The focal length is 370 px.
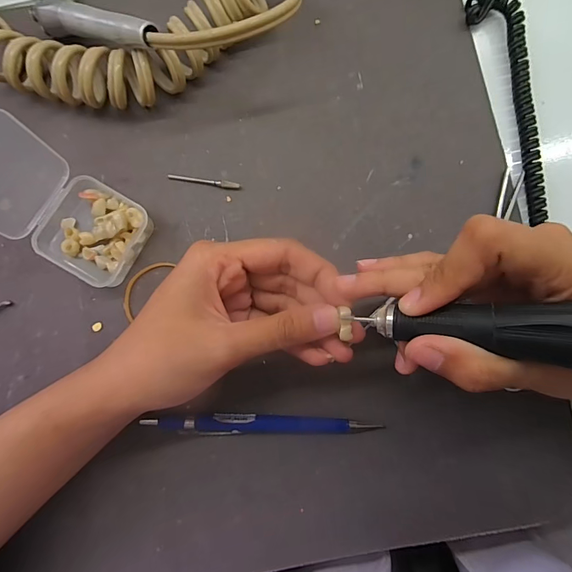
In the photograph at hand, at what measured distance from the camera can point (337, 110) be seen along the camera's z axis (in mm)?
250

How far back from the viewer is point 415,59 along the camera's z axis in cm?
25.4

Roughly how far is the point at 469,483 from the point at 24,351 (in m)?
0.280

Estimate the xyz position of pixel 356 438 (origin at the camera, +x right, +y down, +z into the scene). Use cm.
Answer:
(4.2, 9.1, 22.2)

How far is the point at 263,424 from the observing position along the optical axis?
218mm

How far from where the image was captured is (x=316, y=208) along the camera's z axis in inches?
9.47

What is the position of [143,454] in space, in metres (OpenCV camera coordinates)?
(-0.084, 0.099, 0.219)

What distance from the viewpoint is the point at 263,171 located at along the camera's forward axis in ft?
0.805

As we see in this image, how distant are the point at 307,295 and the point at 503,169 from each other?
0.521 feet

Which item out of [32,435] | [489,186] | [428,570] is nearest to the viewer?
[32,435]

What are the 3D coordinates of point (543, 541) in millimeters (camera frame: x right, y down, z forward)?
(271, 269, 390)

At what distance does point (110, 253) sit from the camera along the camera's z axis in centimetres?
23.4

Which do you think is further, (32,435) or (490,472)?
(490,472)

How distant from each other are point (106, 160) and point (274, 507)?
0.244 m

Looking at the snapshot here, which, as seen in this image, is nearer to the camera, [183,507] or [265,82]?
[183,507]

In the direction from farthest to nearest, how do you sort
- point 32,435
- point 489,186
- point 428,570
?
point 428,570
point 489,186
point 32,435

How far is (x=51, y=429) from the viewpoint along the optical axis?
0.566 feet

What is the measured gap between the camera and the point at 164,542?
0.213 metres

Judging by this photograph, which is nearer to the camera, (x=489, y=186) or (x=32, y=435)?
(x=32, y=435)

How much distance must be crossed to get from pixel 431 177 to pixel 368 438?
0.170 meters

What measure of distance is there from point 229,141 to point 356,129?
86 millimetres

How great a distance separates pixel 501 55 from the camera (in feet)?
0.814

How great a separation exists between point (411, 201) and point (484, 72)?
10.5 centimetres
